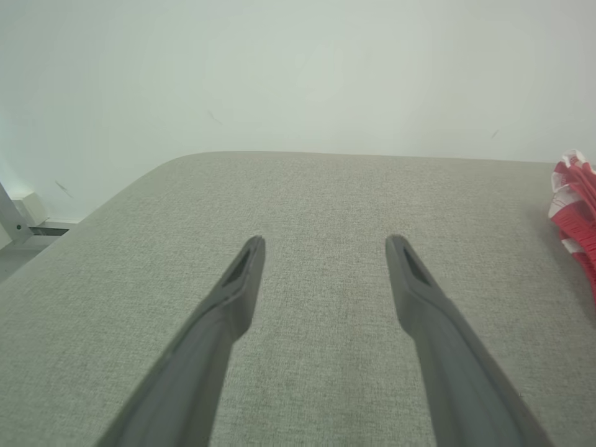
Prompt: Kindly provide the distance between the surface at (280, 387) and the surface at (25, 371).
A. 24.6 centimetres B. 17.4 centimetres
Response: B.

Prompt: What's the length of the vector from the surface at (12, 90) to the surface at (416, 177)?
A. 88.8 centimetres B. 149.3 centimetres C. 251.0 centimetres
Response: A.

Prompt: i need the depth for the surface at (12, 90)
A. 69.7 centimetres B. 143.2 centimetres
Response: A.

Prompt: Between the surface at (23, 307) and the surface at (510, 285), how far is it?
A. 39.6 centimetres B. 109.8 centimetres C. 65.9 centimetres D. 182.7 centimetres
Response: A.

